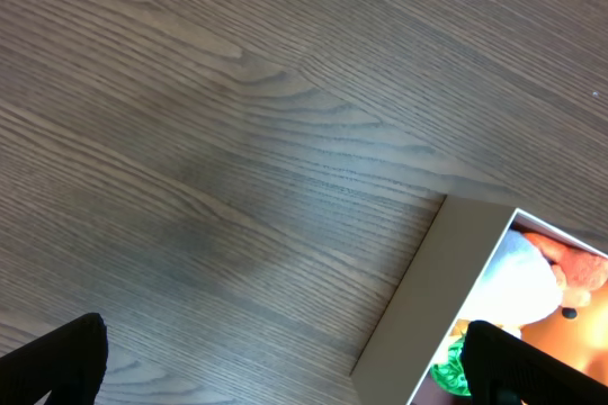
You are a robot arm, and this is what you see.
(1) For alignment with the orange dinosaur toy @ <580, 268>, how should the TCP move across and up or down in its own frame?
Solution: right 20.7 centimetres; down 8.1 centimetres
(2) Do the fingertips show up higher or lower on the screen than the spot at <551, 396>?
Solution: higher
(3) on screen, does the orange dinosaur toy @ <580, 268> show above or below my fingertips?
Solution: above
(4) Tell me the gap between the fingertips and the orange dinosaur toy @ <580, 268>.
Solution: 26.2 centimetres
